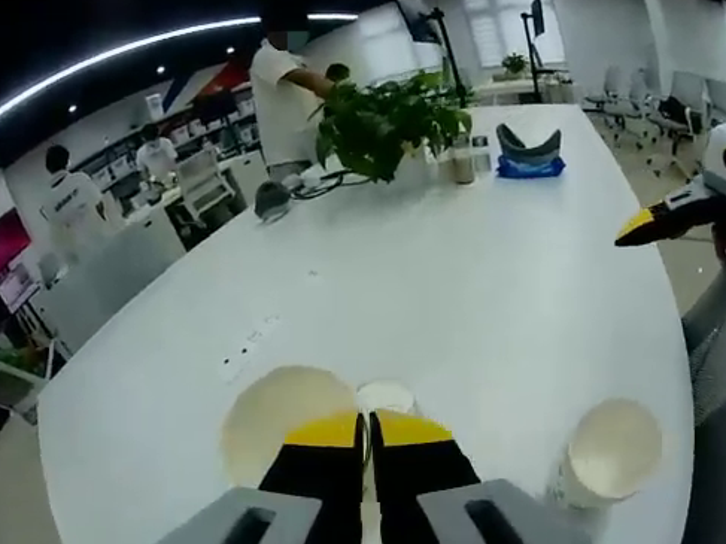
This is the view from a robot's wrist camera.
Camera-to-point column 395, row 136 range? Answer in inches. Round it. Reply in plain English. The camera is separated from point column 395, row 136 by 26 in.
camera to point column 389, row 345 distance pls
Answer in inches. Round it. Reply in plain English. Seen from the camera, point column 389, row 345 lies at a depth of 15 in.
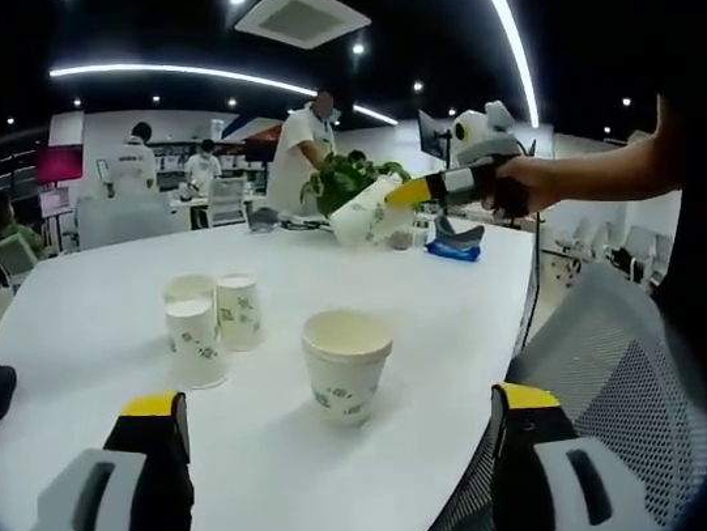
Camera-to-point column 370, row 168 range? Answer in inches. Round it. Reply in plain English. The camera is separated from point column 370, row 168 by 34 in.
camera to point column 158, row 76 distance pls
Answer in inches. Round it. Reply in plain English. Seen from the camera, point column 158, row 76 lies at a depth of 111 in.
